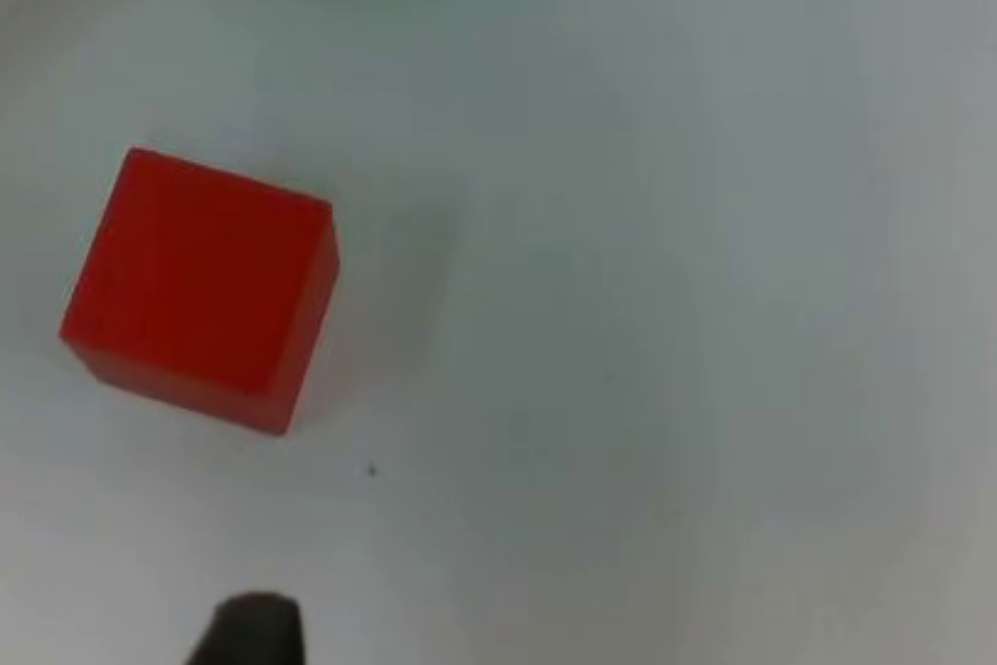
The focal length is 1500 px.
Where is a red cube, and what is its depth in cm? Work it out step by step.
Pixel: (200, 301)
Edge pixels: (167, 400), (239, 177)
Size in the image = √((239 - 167)² + (400 - 177)²) = 234 px
Real size ≈ 5.6 cm
Distance = focal length × real size / size in the image = 1500 × 5.6 / 234 = 35.9 cm
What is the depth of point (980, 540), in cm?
36.5
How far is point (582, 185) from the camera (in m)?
0.395
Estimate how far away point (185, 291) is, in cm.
33.6
